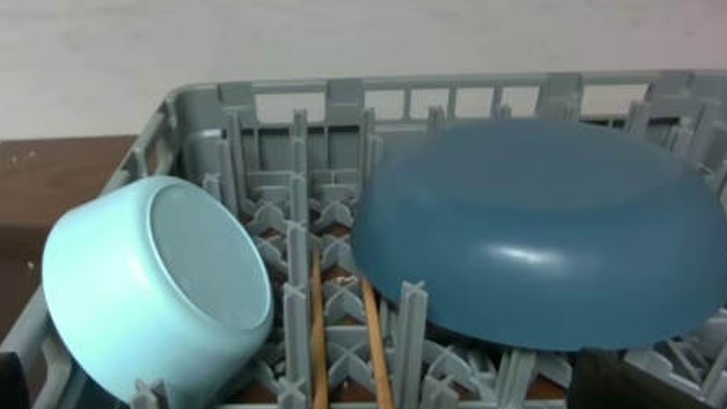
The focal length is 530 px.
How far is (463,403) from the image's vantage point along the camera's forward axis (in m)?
0.278

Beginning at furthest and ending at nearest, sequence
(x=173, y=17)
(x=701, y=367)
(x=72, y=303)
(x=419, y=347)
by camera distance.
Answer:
1. (x=173, y=17)
2. (x=701, y=367)
3. (x=419, y=347)
4. (x=72, y=303)

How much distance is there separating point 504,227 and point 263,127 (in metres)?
0.279

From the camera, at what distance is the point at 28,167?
0.521 metres

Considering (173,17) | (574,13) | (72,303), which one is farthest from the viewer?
(574,13)

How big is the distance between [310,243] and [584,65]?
0.417 m

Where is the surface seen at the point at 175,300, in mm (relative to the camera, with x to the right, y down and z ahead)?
(-78, 40, 211)

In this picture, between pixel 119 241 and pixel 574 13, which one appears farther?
pixel 574 13

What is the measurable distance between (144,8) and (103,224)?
399 millimetres

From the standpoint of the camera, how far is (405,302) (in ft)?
0.788

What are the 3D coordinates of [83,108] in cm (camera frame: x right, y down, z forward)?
(-32.2, -11.1, 57.5)

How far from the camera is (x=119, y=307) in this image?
20.4cm

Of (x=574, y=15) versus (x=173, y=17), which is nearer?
(x=173, y=17)

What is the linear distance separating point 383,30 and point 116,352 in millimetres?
466

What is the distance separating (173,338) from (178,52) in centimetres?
43.2

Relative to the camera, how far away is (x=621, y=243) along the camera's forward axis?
242 mm

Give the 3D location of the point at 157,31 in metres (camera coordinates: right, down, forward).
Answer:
(-0.222, -0.186, 0.545)

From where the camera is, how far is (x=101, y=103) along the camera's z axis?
574 mm

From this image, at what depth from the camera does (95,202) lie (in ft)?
0.778

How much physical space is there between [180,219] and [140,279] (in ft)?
0.140

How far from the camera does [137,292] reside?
0.675ft

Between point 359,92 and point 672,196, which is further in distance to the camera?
point 359,92

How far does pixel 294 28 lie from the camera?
22.24 inches
